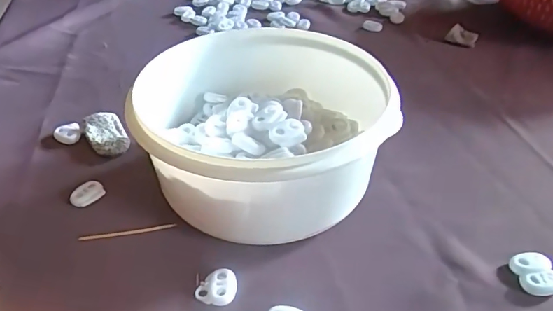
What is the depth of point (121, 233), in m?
0.285
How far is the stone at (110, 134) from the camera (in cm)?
35.5
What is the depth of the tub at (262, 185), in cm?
30.4
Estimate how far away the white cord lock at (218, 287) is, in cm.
25.3
